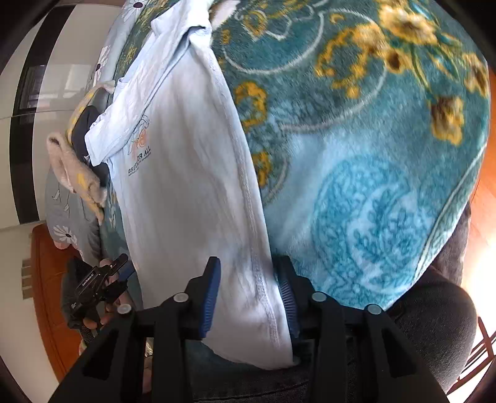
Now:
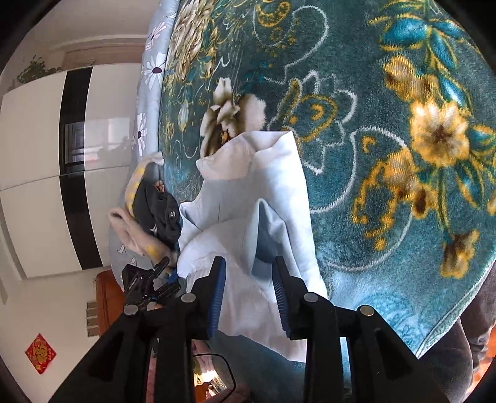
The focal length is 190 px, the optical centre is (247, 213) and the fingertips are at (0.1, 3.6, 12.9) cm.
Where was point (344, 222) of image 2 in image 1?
[306, 76]
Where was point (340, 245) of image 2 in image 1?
[300, 102]
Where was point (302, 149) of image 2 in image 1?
[267, 23]
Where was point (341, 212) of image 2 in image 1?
[302, 68]
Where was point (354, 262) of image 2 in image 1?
[319, 117]
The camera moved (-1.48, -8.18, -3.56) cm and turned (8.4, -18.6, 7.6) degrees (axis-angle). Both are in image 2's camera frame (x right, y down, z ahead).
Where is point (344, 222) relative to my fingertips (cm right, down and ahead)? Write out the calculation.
Match in image 1: (306, 76)
Lens distortion: too large to triangulate
Depth by eye ≈ 12.0 cm
Right of the camera ≈ 6.8 cm
Down from the camera ≈ 0.6 cm
Offset = (right, down, depth) − fingertips = (6.8, 0.6, 12.0) − (0.1, 3.6, 12.9) = (6.7, -3.0, -0.9) cm
Between the fingers? no
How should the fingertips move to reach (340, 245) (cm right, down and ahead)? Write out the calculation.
Match in image 1: (300, 102)
Lens distortion: too large to triangulate
Depth by eye ≈ 12.5 cm
Right of the camera ≈ 6.8 cm
Down from the camera ≈ 2.4 cm
Offset = (right, down, depth) − fingertips = (6.8, 2.4, 12.5) − (0.1, 3.6, 12.9) = (6.7, -1.2, -0.4) cm
Between the fingers? no
